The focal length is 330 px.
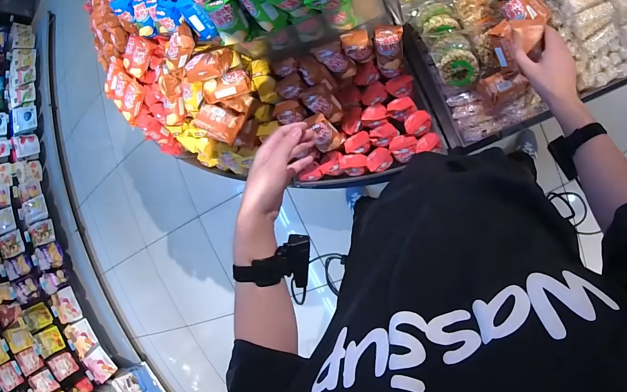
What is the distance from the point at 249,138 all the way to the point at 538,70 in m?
0.542

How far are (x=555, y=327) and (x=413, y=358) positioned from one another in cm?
10.5

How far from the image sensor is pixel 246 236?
0.399m

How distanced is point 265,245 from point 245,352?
15.4cm

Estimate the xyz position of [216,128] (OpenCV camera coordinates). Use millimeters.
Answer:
(-183, -120, 579)

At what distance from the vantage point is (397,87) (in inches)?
24.78

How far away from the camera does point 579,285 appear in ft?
0.617

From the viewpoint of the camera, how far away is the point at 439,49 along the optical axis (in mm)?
536

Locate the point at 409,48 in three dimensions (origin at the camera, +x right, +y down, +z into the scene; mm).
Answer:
(231, -372, 739)

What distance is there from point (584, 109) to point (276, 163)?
0.441 metres

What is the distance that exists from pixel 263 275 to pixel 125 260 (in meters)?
2.142

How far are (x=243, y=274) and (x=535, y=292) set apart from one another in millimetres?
332

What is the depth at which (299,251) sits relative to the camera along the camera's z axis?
1.417 feet

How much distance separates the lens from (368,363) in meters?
0.233

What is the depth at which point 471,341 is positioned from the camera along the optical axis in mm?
202

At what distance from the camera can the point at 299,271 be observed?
0.442 meters

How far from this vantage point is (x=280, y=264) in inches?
16.89

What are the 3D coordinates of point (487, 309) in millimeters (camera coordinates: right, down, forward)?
(129, 91, 216)
